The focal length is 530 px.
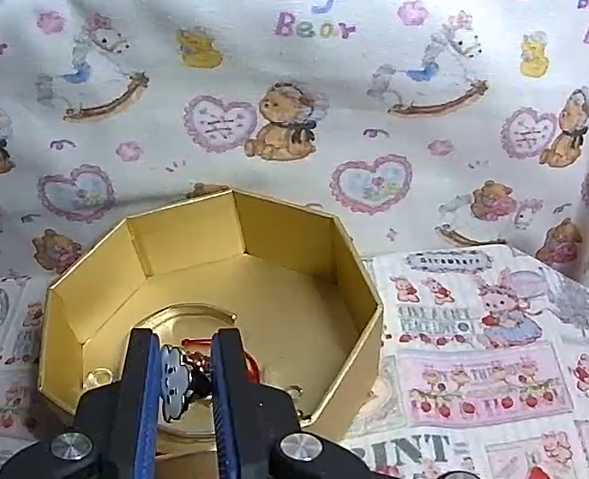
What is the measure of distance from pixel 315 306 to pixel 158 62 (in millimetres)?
118

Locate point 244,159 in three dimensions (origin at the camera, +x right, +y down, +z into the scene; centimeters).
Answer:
(-2.0, -3.3, 21.5)

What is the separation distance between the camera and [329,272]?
229mm

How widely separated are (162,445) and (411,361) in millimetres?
98

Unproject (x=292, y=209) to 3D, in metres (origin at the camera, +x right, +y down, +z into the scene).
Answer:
(-0.001, -0.012, 0.217)

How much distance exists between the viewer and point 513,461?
0.547 feet

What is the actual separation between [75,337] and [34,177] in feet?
0.241

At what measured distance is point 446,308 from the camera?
0.732ft

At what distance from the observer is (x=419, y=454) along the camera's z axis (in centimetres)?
16.8

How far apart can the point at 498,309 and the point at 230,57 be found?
0.510 ft

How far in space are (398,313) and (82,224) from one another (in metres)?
0.148

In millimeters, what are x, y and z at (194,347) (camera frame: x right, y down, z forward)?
(-40, 44, 208)

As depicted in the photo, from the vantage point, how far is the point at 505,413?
182 millimetres

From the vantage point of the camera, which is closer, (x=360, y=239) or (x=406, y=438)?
(x=406, y=438)

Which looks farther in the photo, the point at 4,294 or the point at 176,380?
the point at 4,294

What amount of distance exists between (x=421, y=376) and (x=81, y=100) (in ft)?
0.558

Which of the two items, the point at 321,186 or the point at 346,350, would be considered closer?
the point at 346,350

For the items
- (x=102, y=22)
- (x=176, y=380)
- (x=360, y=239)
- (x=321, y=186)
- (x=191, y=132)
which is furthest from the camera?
(x=360, y=239)

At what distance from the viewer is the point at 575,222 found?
248 millimetres

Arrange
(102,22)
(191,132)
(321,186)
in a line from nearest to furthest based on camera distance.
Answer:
(102,22), (191,132), (321,186)

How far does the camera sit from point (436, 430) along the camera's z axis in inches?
6.91

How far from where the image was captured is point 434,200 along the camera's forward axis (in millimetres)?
235

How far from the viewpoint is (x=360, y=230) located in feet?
0.805
